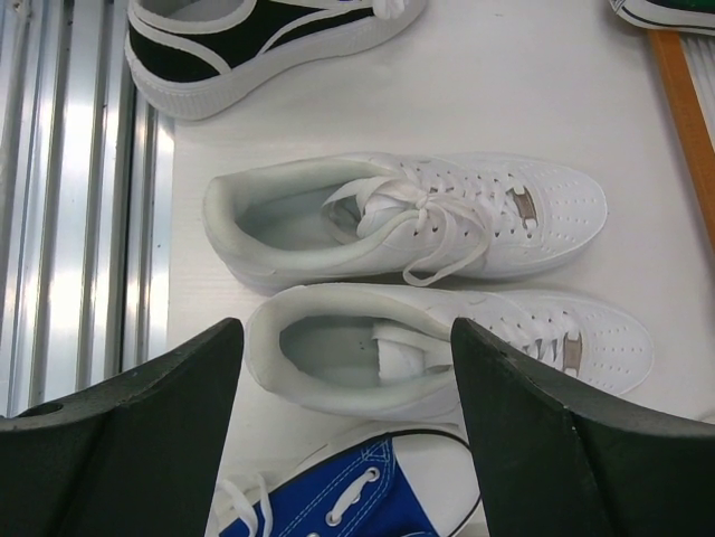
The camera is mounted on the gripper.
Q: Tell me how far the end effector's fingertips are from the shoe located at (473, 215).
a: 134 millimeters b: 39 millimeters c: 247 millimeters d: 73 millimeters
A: a
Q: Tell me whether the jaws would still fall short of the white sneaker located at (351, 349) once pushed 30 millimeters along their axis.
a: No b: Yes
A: b
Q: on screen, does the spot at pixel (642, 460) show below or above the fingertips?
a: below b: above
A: a
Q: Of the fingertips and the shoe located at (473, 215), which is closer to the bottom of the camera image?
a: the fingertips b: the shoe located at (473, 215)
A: a
